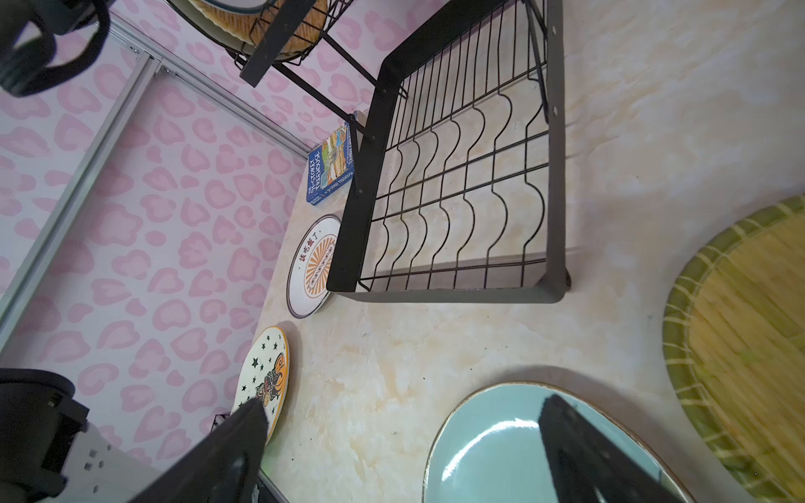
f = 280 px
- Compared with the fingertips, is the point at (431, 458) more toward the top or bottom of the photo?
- The point at (431, 458) is closer to the bottom edge than the fingertips.
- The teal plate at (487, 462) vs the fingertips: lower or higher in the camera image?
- The teal plate at (487, 462) is lower in the camera image.
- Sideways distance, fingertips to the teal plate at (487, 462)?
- 0.076 meters right, roughly.
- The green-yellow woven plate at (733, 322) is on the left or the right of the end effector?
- Right, judging by the image.
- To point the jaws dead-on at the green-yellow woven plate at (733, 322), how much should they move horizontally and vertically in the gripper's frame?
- It's 0.202 meters right and 0.023 meters down in the gripper's frame.
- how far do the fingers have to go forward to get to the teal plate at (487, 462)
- Looks like 0.076 meters.
